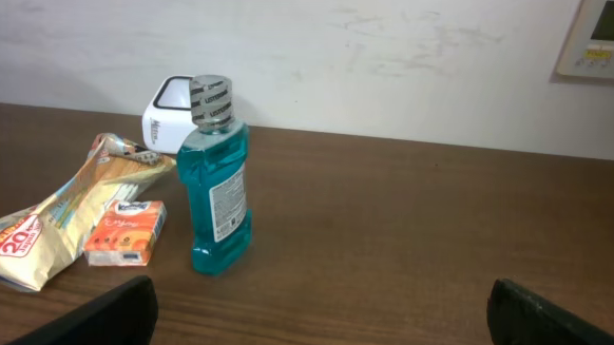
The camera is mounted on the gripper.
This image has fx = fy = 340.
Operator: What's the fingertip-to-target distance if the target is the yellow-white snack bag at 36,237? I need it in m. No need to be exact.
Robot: ~0.31 m
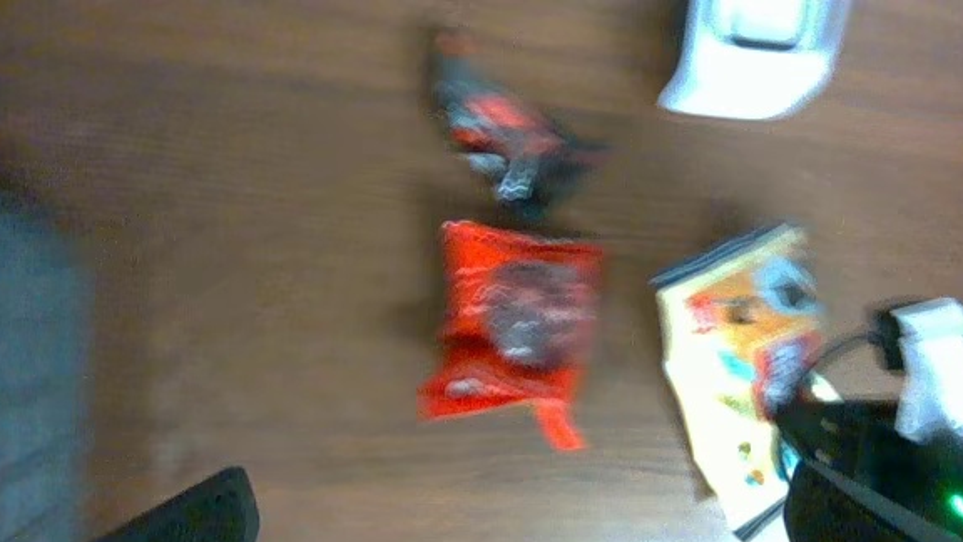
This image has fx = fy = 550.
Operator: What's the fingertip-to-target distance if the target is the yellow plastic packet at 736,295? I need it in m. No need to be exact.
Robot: ~0.36 m
